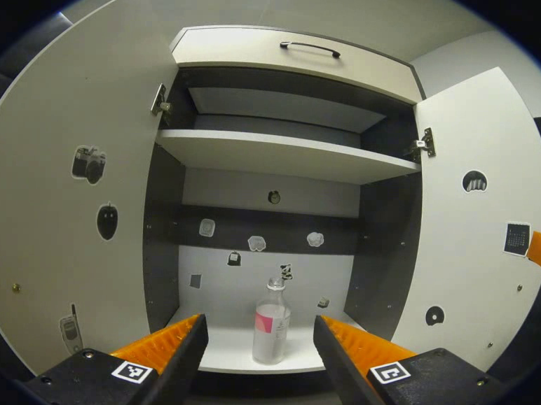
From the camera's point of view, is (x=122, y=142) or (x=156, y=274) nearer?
(x=122, y=142)

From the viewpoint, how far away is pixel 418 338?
0.24 meters

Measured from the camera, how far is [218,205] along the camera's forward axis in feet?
1.85

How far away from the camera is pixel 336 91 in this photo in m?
0.39

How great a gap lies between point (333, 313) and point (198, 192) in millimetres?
542

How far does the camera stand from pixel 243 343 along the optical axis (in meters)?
0.38

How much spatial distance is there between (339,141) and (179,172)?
1.439 feet

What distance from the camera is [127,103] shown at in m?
0.19

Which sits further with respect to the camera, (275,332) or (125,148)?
(275,332)

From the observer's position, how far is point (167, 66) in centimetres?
26.3

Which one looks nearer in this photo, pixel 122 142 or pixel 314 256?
pixel 122 142

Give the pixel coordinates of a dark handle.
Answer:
(310, 48)

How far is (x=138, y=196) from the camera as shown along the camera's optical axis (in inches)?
10.43

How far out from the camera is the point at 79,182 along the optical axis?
13.7 centimetres

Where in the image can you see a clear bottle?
(271, 323)

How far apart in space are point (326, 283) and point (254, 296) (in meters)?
0.20

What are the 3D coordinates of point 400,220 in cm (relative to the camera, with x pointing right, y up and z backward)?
(27.2, -3.8, -41.2)

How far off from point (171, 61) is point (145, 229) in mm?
314

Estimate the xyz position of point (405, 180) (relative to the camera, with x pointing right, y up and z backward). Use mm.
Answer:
(284, 57, -411)
